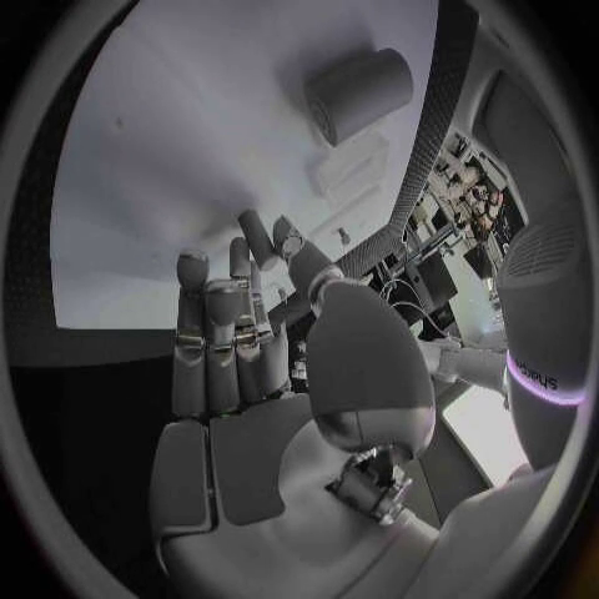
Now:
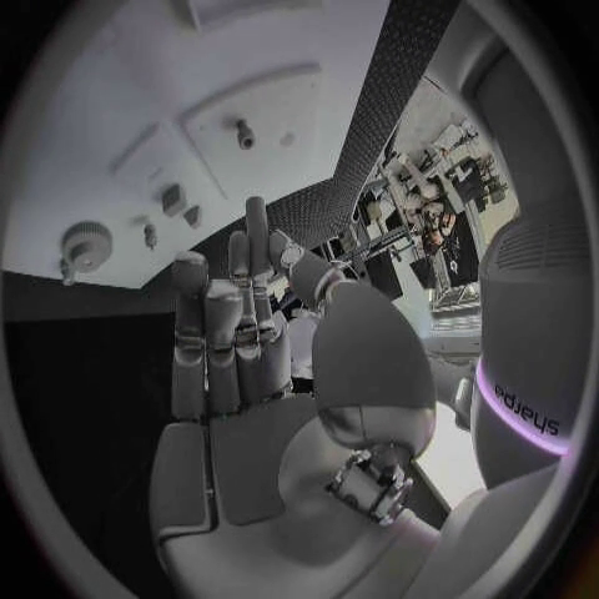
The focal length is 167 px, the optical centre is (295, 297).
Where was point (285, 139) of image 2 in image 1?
[359, 219]
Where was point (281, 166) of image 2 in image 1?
[356, 232]
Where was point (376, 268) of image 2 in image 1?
[428, 270]
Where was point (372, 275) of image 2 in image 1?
[426, 278]
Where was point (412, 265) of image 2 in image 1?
[466, 256]
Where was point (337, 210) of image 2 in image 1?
[390, 238]
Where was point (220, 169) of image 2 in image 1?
[323, 245]
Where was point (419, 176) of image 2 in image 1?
[457, 163]
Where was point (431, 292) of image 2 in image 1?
[489, 281]
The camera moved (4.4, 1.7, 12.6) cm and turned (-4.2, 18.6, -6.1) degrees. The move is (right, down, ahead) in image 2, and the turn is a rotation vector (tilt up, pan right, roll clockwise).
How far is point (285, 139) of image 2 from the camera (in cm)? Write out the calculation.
Same point in image 1: (359, 219)
Lens distortion: too large to triangulate
Depth ≈ 14.5 cm
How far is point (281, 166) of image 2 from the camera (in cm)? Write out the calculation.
Same point in image 1: (356, 232)
Lens distortion: too large to triangulate
Depth ≈ 18.3 cm
